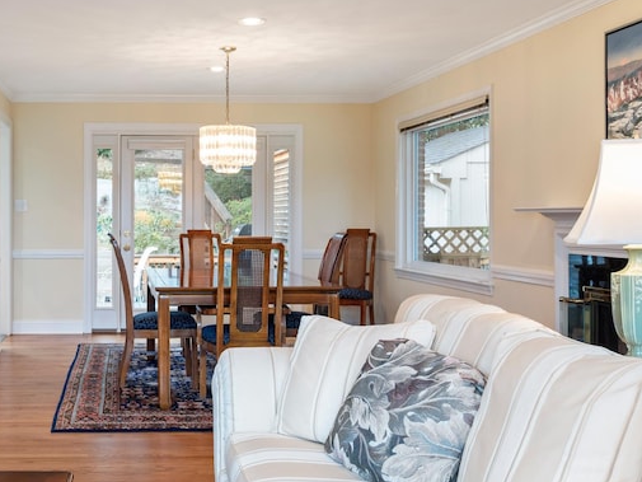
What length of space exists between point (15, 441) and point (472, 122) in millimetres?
3844

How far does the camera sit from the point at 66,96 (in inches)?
310

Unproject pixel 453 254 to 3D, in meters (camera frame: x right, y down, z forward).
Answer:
(1.05, 0.11, 6.67)

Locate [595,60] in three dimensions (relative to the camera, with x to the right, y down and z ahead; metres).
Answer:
(1.45, -0.95, 4.47)

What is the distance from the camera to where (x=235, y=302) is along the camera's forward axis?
191 inches

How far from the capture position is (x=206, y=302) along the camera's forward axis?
4945 mm

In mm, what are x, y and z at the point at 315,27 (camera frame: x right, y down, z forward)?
(-32, -1304, 5127)

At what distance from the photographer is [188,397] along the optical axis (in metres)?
5.25

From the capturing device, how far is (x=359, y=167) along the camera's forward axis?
825 centimetres

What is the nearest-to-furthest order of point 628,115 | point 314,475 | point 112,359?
point 314,475
point 628,115
point 112,359

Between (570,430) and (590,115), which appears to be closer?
(570,430)

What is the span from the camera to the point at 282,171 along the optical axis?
8.25m

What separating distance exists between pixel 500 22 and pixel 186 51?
2.17 m

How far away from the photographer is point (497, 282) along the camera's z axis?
5.59m

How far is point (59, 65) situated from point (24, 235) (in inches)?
85.8

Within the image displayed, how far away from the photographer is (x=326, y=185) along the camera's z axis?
8212 millimetres

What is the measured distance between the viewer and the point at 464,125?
6.37 meters

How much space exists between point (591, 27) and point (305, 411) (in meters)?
2.93

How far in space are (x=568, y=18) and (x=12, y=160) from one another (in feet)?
17.4

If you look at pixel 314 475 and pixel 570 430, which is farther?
pixel 314 475

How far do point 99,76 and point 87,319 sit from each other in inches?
95.9

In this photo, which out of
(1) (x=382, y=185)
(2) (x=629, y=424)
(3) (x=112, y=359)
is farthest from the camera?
(1) (x=382, y=185)

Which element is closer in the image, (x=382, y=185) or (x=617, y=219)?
(x=617, y=219)
